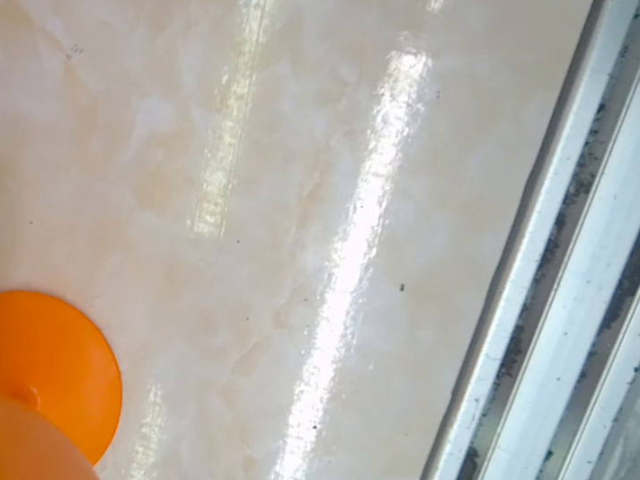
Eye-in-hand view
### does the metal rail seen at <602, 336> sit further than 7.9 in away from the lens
Yes

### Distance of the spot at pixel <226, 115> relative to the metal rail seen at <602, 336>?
6.3 in

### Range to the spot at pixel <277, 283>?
9.0 in

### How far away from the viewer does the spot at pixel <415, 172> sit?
9.3 in

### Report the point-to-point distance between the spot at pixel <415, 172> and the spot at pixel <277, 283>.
2.4 in

